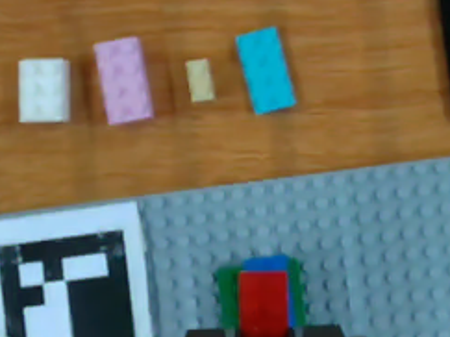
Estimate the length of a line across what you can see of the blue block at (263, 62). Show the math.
Physical size ≈ 3.0 cm
Endpoints: (255, 33), (276, 110)
Size in pixels = √((276 - 255)² + (110 - 33)²) = 80 px
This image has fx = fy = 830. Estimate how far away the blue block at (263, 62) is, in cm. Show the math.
Distance = focal length · physical size / size in pixels = 830 · 3.0 / 80 = 31.1 cm
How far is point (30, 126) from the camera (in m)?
0.317
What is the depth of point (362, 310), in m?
0.308
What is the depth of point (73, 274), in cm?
31.1
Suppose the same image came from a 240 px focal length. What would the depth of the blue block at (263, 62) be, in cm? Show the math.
Distance = focal length · physical size / size in pixels = 240 · 3.0 / 80 = 9.0 cm
